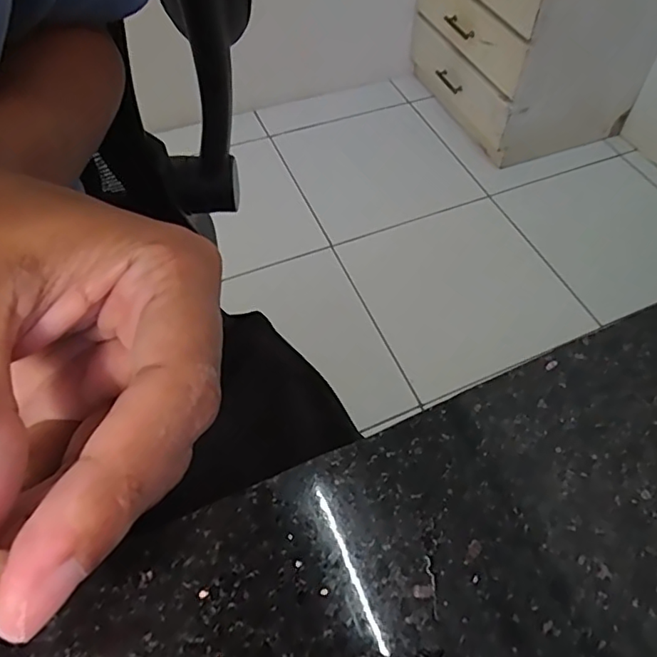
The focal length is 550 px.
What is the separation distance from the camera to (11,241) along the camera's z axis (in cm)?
13.0

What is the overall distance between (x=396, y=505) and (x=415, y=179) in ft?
4.671

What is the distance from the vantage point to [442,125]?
1.424 meters

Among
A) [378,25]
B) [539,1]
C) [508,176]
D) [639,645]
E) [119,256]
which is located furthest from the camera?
[378,25]

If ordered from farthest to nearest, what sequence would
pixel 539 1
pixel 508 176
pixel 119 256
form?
pixel 508 176 > pixel 539 1 > pixel 119 256

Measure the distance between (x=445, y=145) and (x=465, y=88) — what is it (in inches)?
6.01

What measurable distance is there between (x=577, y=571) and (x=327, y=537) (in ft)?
0.161

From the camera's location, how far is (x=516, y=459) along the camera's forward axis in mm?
120

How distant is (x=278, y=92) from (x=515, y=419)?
193.9 centimetres

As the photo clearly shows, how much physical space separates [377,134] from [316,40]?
458 millimetres

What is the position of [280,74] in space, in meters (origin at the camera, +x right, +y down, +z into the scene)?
(-0.165, -0.888, 1.846)

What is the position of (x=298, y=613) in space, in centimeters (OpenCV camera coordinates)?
(-0.5, 5.2, 10.7)

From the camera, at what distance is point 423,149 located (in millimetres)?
1451

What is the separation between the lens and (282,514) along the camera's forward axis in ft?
0.383

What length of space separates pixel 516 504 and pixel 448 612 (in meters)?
0.025

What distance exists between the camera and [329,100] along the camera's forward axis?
5.527 feet

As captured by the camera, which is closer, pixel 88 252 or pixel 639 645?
pixel 639 645

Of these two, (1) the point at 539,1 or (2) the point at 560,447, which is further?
(1) the point at 539,1

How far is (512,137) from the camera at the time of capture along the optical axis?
4.053 ft

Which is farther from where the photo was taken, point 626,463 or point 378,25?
point 378,25

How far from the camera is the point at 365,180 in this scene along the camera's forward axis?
155.5 centimetres

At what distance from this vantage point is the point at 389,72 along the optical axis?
159.3 centimetres

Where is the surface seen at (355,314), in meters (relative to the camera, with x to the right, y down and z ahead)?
(0.058, -0.032, 1.110)
